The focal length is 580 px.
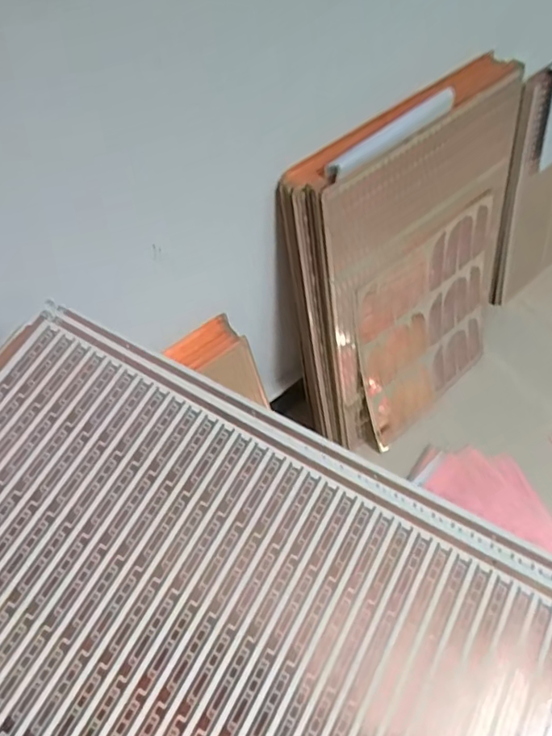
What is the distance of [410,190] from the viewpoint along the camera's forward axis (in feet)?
2.75

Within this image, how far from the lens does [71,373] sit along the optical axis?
0.38 metres

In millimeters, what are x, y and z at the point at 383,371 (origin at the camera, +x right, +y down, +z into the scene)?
(202, 7, 1089)

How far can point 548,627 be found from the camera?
32.5 centimetres

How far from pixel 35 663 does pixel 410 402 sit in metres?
0.98

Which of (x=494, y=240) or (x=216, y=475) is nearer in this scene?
(x=216, y=475)

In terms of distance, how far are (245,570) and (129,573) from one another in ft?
0.22

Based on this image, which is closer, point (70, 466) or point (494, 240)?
point (70, 466)

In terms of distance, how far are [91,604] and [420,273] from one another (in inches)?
31.22

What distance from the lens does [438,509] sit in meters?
0.36

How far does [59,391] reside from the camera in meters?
0.38

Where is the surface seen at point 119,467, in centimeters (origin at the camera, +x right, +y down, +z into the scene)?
(-9.6, 6.1, 35.8)

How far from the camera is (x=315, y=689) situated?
30.9 cm

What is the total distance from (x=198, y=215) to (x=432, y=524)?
0.46 meters

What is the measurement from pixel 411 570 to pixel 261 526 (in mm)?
91

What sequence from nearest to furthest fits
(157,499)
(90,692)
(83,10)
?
(83,10), (90,692), (157,499)

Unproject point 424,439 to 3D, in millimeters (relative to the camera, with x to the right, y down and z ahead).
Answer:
(297, 143, 1167)

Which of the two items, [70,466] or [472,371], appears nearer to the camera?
[70,466]

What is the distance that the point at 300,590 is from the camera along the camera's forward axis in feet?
1.09

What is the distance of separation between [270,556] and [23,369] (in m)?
0.20

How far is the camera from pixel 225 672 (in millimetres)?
312

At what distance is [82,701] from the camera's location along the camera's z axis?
0.998ft

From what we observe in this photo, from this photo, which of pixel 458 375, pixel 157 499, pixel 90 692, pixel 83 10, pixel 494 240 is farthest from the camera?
pixel 458 375
